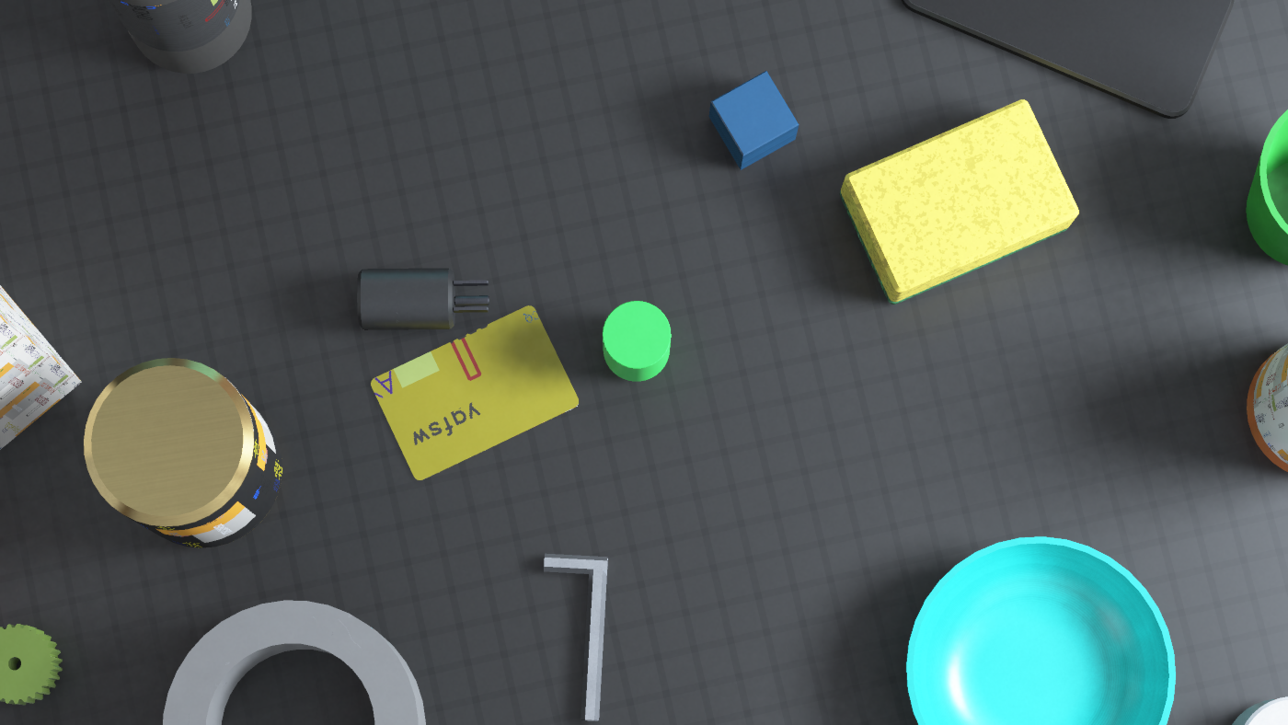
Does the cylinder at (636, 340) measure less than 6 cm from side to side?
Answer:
Yes.
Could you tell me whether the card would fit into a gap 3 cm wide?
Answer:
No.
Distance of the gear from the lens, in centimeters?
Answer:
Approximately 129 cm.
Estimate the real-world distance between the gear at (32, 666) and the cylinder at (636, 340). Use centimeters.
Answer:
Approximately 32 cm.
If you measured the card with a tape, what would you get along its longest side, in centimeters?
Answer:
Approximately 9 cm.
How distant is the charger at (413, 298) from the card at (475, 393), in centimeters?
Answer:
Approximately 6 cm.
